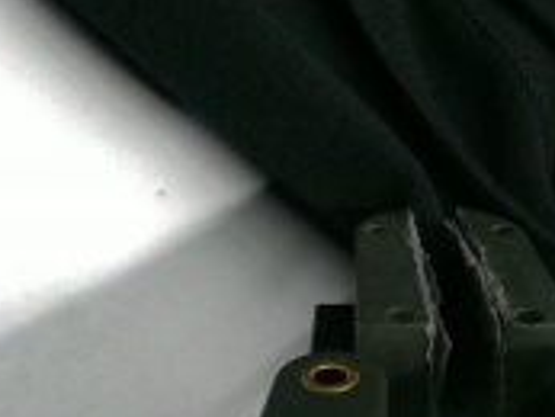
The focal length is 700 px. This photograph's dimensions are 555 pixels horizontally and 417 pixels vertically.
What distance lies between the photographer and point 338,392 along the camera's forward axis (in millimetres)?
68

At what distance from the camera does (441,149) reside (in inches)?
4.79

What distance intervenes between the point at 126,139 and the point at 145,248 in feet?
0.061

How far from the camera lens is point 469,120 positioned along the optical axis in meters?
0.131

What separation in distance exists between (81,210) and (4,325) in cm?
2.1

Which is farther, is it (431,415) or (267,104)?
(267,104)

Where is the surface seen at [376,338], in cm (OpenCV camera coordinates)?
(1.1, 1.4, 7.6)

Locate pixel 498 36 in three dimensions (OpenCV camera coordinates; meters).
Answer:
(0.043, -0.033, 0.130)

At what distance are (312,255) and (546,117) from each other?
5.5 centimetres

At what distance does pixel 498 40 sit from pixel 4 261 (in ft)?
0.306

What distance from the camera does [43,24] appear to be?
0.115m

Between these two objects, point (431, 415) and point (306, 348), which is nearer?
point (431, 415)

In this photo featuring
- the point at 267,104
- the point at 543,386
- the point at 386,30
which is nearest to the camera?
the point at 543,386

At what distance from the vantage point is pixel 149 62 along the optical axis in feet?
0.339

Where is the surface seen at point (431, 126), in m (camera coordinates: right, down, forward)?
(0.027, -0.014, 0.120)

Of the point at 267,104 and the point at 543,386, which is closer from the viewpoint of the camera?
the point at 543,386

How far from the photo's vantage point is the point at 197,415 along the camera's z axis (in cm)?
11.3

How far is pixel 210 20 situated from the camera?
0.322 ft

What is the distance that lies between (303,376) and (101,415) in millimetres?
48

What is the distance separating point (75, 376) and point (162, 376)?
13 mm

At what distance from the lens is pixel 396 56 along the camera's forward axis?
122 mm

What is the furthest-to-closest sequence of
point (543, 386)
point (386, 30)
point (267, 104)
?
point (386, 30), point (267, 104), point (543, 386)

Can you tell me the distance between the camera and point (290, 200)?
0.119 m
